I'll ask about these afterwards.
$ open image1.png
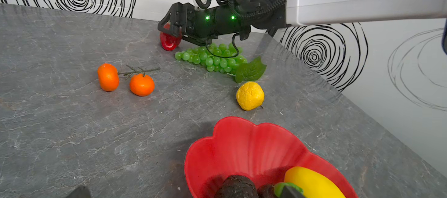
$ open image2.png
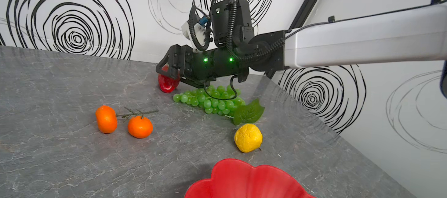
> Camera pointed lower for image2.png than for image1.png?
No.
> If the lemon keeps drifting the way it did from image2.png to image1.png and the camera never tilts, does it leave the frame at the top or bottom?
Top.
